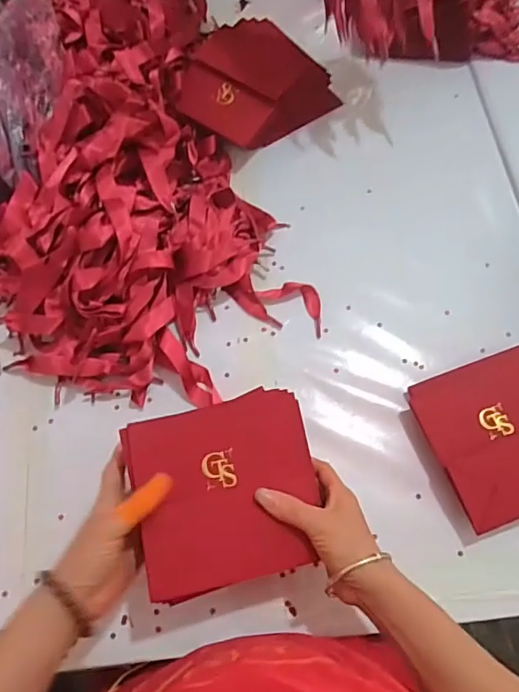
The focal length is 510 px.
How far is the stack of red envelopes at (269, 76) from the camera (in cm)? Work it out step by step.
Edges: (210, 33), (311, 122)
True span ≈ 17.9 cm
Apparent span = √((311 - 210)² + (122 - 33)²) = 135 px
Depth = focal length · true span / apparent span = 510 · 17.9 / 135 = 67.6 cm
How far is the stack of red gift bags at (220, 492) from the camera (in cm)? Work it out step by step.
Edges: (142, 526), (318, 482)
True span ≈ 15.4 cm
Apparent span = √((318 - 142)² + (526 - 482)²) = 181 px
Depth = focal length · true span / apparent span = 510 · 15.4 / 181 = 43.4 cm
